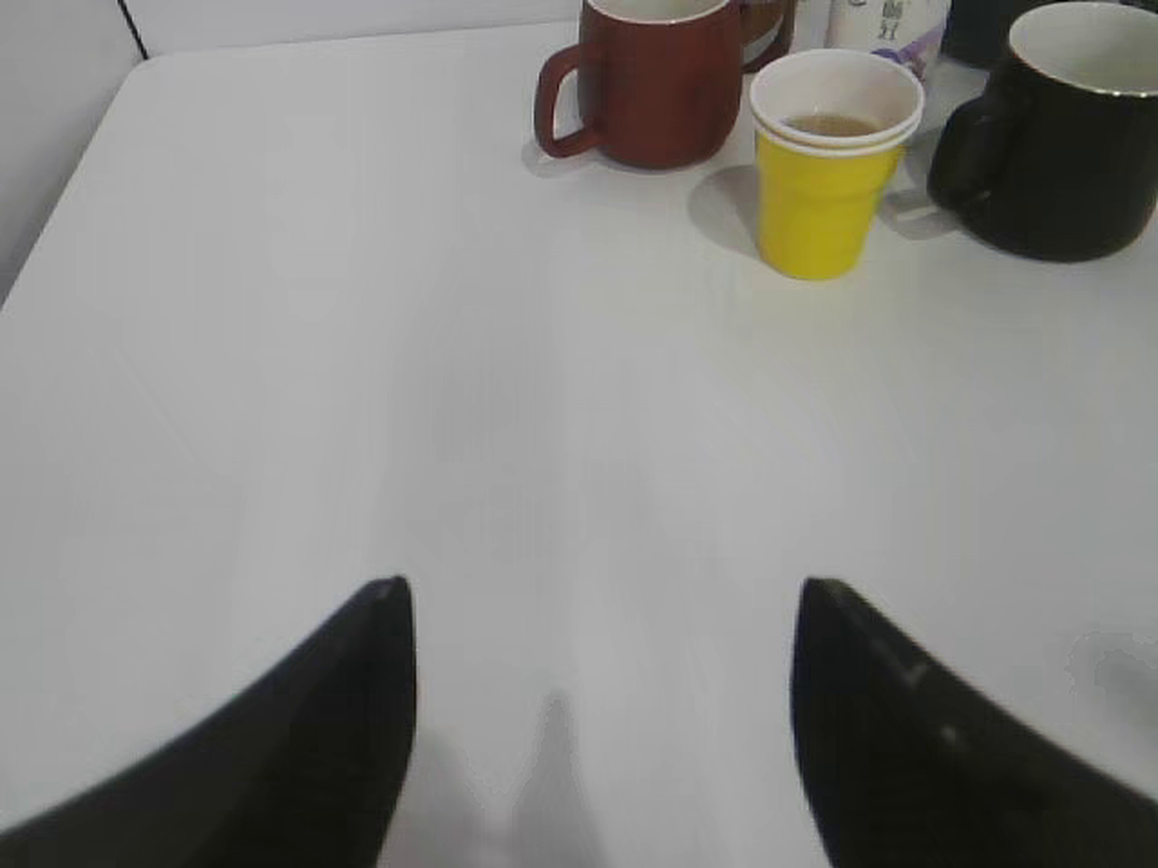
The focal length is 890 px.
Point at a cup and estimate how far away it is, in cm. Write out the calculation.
Pixel: (822, 179)
Edge pixels: (834, 50), (847, 270)
Apparent size = √((847 − 834)² + (270 − 50)²) = 220 px
True size ≈ 9.7 cm
Depth = focal length × true size ÷ apparent size = 890 × 9.7 ÷ 220 = 39.2 cm
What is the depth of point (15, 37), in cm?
50.7
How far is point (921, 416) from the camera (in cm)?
36.2
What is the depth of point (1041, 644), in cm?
29.5
